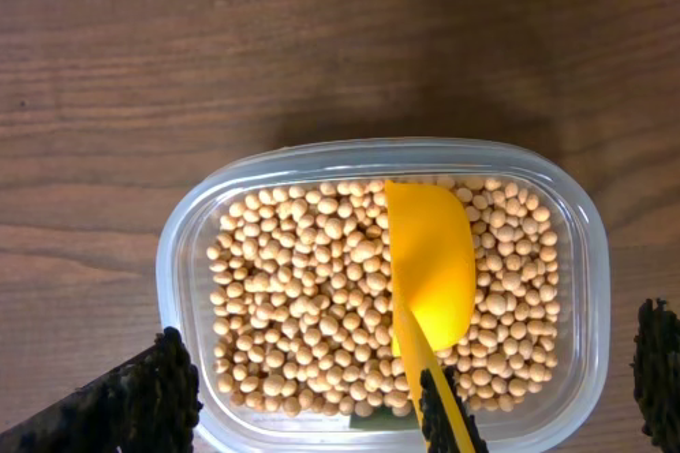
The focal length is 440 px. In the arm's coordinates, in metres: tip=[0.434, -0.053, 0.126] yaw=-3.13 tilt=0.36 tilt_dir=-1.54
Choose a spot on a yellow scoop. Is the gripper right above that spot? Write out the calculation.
Yellow scoop: at (429, 228)
Going straight down, the gripper lands at: (401, 302)
Error right in the picture ~ 0.009 m
Error up in the picture ~ 0.023 m
Picture right, in the arm's axes = (cos(yaw), sin(yaw)) = (cos(-3.13), sin(-3.13)) = (-1.000, -0.012)
Picture up, in the arm's axes = (-sin(yaw), cos(yaw)) = (0.012, -1.000)
Move = error right * picture right + error up * picture up = 0.009 * (-1.000, -0.012) + 0.023 * (0.012, -1.000) = (-0.009, -0.023) m
Target = tip + move = (0.434, -0.053) + (-0.009, -0.023) = (0.425, -0.076) m
Length of the move = sqrt((-0.009)**2 + (-0.023)**2) = 0.025 m
Lined up (within 0.02 m)? 0.025 >= 0.02, so no
